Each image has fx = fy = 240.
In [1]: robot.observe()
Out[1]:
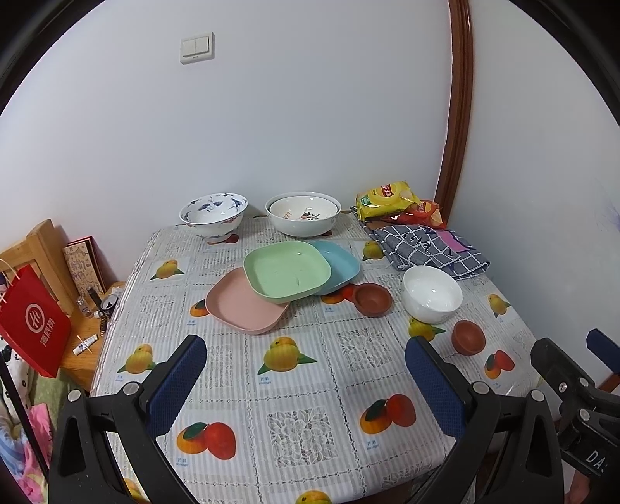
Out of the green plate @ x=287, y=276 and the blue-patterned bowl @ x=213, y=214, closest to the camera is the green plate.
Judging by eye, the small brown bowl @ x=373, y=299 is 42.5 cm from the camera.
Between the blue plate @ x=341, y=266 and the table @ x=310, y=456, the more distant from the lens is the blue plate.
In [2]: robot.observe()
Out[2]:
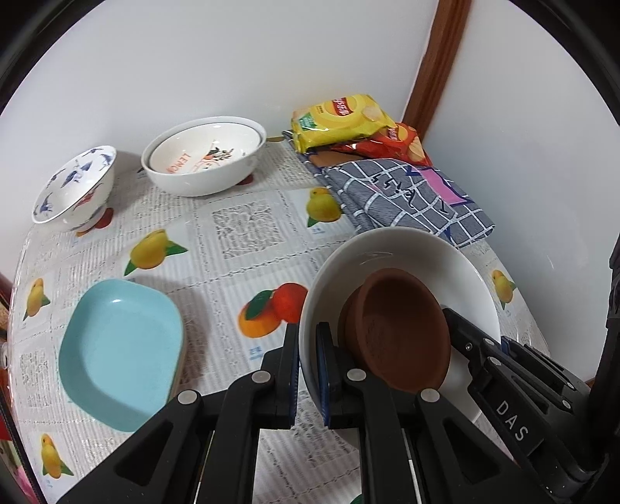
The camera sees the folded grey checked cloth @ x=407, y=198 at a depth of 33.8 cm.
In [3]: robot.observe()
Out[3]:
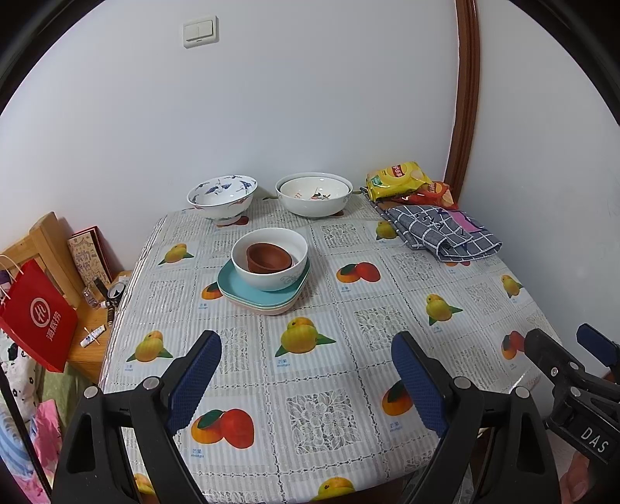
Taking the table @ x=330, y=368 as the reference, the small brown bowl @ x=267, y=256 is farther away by 8.8 cm.
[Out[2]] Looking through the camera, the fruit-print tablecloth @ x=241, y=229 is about 29.5 cm away.
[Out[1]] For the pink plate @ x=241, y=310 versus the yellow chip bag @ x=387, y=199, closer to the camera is the pink plate.
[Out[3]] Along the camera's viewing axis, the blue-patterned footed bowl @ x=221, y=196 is 61.1 cm out.
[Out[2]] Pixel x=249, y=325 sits 23.2 cm from the camera.
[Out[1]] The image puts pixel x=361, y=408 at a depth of 27.8 cm.
